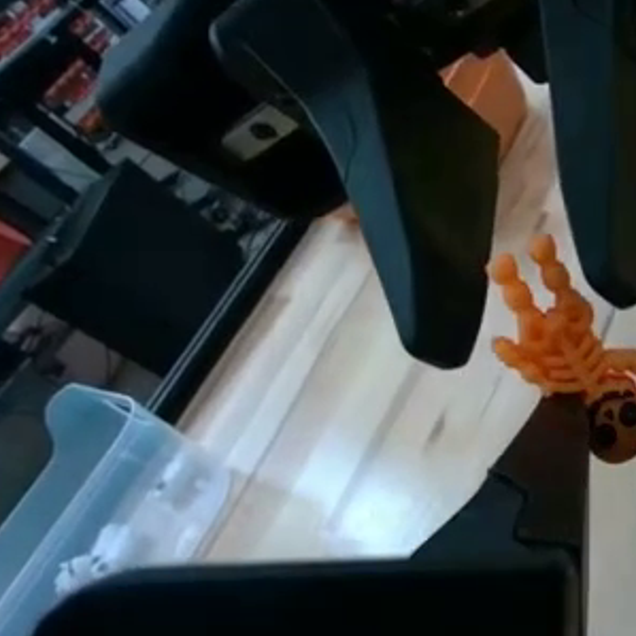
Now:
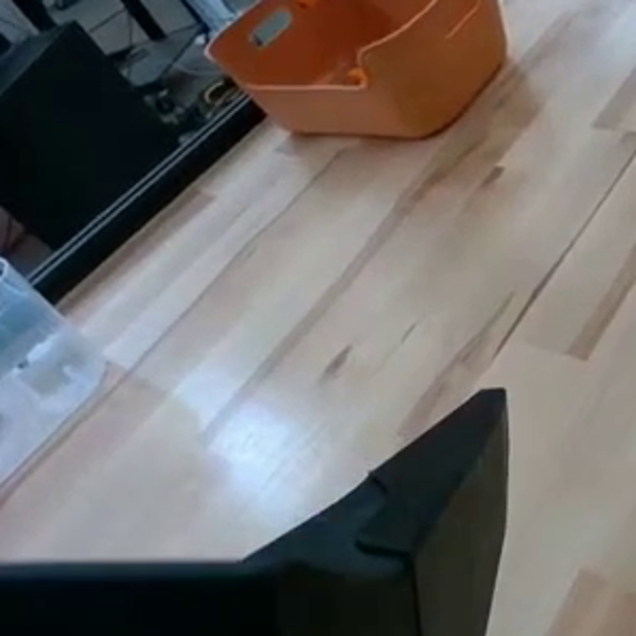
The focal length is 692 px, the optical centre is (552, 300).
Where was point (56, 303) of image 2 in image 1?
[175, 424]
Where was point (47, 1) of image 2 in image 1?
[100, 145]
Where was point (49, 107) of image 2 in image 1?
[121, 241]
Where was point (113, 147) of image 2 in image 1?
[183, 264]
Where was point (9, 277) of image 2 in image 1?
[136, 412]
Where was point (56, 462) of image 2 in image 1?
hidden
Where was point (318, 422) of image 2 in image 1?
[431, 488]
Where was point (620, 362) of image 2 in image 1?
out of view
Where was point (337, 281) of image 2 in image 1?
hidden
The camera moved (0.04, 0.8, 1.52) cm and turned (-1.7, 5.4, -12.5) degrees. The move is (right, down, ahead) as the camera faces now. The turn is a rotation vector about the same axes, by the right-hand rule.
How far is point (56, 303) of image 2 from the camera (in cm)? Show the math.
In image 1: (175, 424)
Lens distortion: too large to triangulate
Depth: about 48.7 cm
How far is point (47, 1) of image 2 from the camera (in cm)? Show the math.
In image 1: (100, 145)
Lens distortion: too large to triangulate
Depth: about 334.0 cm
